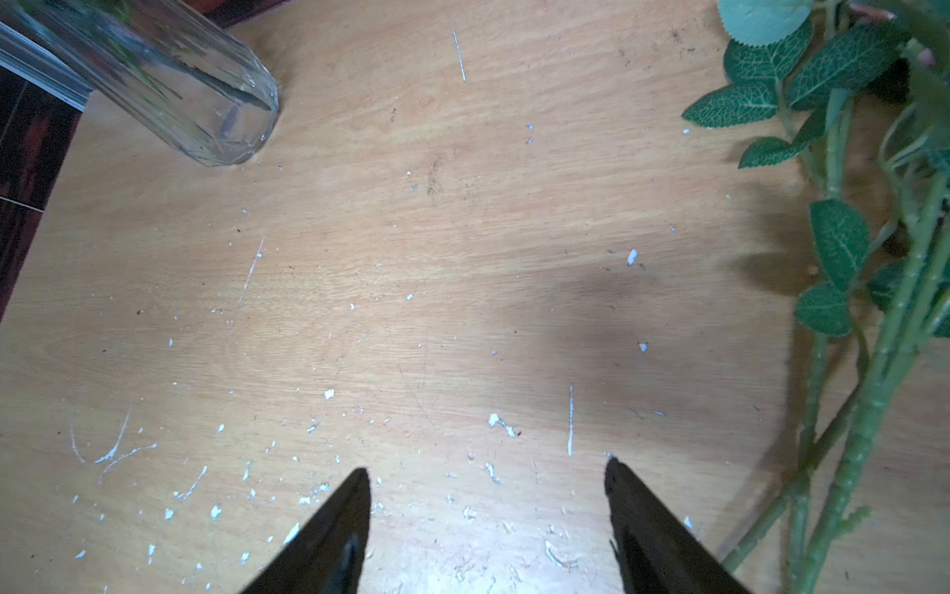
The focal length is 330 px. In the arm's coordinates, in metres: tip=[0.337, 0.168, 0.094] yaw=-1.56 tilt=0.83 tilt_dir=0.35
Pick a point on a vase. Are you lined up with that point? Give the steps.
Vase: pixel (189, 81)
Spot straight below the gripper: (538, 449)
Error right in the image ≈ -0.260 m
Error up in the image ≈ 0.252 m
Image right, in the arm's axes = (cos(yaw), sin(yaw)) = (cos(-1.56), sin(-1.56)) = (0.011, -1.000)
Image up, in the arm's axes = (-sin(yaw), cos(yaw)) = (1.000, 0.011)
Move = error right × image right + error up × image up = -0.260 × (0.011, -1.000) + 0.252 × (1.000, 0.011) = (0.249, 0.263) m
Goal = tip + move = (0.337, 0.168) + (0.249, 0.263) = (0.586, 0.431) m
Length of the move = √(0.249² + 0.263²) = 0.362 m
Lined up (within 0.02 m)? 0.362 ≥ 0.02, so no
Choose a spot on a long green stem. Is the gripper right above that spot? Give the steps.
Long green stem: pixel (849, 463)
Spot straight below the gripper: (538, 449)
Error right in the image ≈ 0.114 m
Error up in the image ≈ 0.003 m
Image right, in the arm's axes = (cos(yaw), sin(yaw)) = (cos(-1.56), sin(-1.56)) = (0.011, -1.000)
Image up, in the arm's axes = (-sin(yaw), cos(yaw)) = (1.000, 0.011)
Move = error right × image right + error up × image up = 0.114 × (0.011, -1.000) + 0.003 × (1.000, 0.011) = (0.004, -0.114) m
Goal = tip + move = (0.337, 0.168) + (0.004, -0.114) = (0.341, 0.054) m
Length of the move = √(0.004² + (-0.114)²) = 0.114 m
Lined up (within 0.02 m)? 0.114 ≥ 0.02, so no
